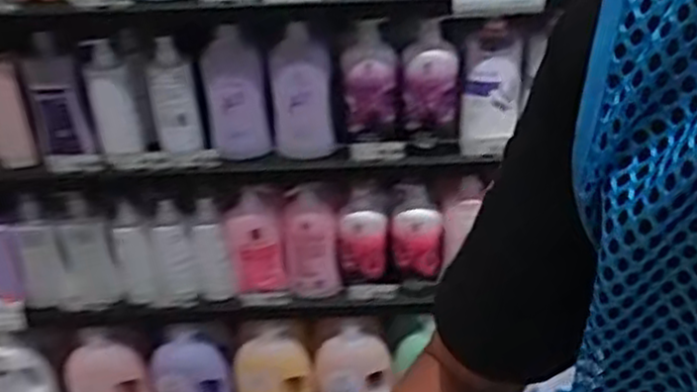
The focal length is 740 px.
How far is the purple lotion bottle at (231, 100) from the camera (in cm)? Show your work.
Edges: (224, 24), (246, 159)
True span: about 23.5 cm
Span in the image = sqrt((246 - 224)^2 + (159 - 24)^2) = 137 px
Depth = focal length * true span / span in the image = 740 * 23.5 / 137 = 126.9 cm
